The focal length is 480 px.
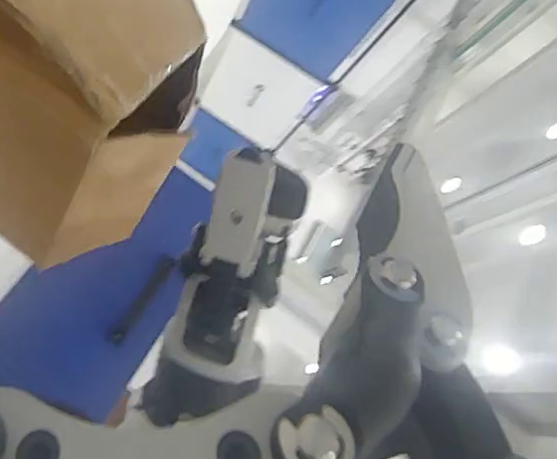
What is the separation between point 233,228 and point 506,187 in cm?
622.8

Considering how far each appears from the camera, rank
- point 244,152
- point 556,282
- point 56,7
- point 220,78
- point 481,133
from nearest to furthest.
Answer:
point 56,7 → point 244,152 → point 220,78 → point 556,282 → point 481,133

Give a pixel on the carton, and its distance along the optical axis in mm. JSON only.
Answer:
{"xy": [5, 68], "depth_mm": 116}

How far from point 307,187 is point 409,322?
0.767 feet

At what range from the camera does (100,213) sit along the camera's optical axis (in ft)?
0.55

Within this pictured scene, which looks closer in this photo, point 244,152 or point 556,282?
point 244,152

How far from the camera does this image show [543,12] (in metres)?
5.69

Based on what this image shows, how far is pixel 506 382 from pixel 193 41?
6.42 meters

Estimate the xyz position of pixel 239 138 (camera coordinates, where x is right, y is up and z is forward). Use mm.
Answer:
(-388, 952, 5123)

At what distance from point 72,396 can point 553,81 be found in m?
6.39

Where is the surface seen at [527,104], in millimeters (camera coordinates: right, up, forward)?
(2791, 1430, 6019)

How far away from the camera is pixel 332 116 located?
710.5 cm

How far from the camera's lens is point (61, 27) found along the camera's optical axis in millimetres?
111

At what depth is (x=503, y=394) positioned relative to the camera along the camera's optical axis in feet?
19.47

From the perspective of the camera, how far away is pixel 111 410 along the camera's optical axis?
63.0cm

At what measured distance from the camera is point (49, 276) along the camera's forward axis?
23.12 inches

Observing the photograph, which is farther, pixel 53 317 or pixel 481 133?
pixel 481 133

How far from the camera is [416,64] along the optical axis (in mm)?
6424
